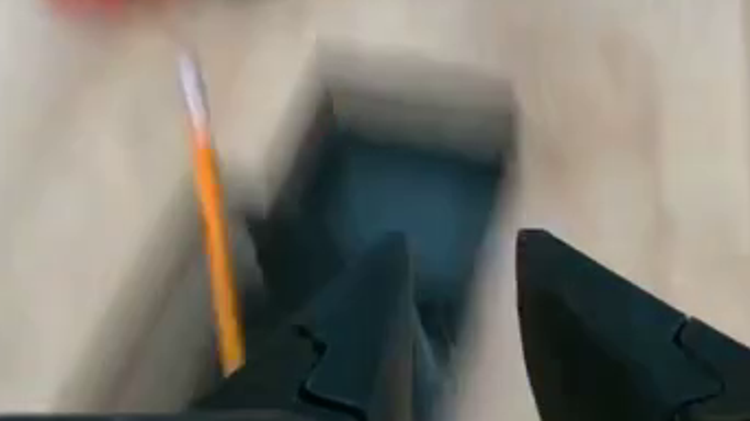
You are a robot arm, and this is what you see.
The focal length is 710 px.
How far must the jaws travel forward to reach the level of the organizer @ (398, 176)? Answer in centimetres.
24.6 centimetres

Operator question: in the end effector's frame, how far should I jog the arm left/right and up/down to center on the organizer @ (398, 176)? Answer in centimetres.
left by 0.8 centimetres and down by 9.5 centimetres

